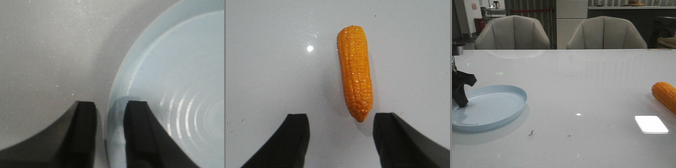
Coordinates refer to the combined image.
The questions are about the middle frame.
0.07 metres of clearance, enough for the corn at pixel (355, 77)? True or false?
True.
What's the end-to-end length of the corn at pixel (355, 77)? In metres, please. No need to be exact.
Roughly 0.13 metres at its longest.
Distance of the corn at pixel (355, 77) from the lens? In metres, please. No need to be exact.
Roughly 0.22 metres from the viewpoint.
